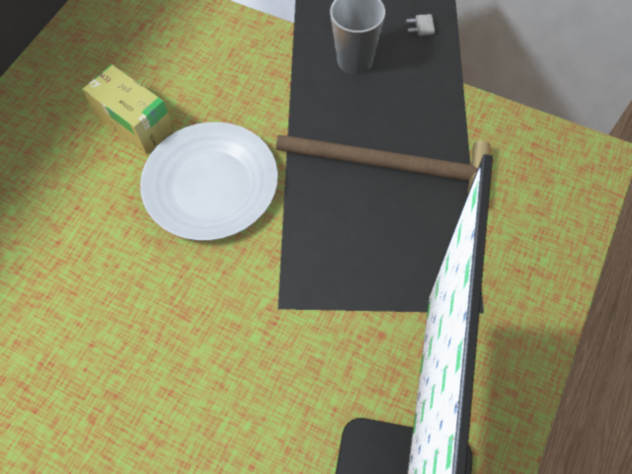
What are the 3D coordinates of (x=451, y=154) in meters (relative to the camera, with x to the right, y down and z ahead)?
(0.218, -0.133, 1.041)

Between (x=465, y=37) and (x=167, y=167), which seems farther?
(x=465, y=37)

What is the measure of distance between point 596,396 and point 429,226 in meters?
0.873

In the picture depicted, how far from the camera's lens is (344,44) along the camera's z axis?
104.7 centimetres

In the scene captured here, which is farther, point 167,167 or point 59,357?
point 167,167

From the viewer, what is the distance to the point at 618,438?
5.002 ft

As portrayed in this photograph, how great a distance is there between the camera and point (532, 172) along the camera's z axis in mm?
1024

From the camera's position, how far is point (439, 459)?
49.3cm

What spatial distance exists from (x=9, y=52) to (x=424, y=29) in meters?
0.725

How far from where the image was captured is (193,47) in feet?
3.773

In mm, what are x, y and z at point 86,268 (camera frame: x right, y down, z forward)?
(-343, 46, 966)

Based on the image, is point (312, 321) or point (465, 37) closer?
point (312, 321)

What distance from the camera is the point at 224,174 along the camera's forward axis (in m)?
1.029

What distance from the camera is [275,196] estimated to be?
3.327 ft

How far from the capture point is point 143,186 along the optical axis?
1.003 meters

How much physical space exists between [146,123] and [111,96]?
0.072m

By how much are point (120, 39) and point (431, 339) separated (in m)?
0.808

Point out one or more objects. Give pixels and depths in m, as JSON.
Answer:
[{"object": "charger", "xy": [422, 25], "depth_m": 1.144}, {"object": "box", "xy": [128, 109], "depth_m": 0.998}, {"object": "hammer", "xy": [386, 157], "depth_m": 1.011}, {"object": "plate", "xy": [208, 181], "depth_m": 1.023}]
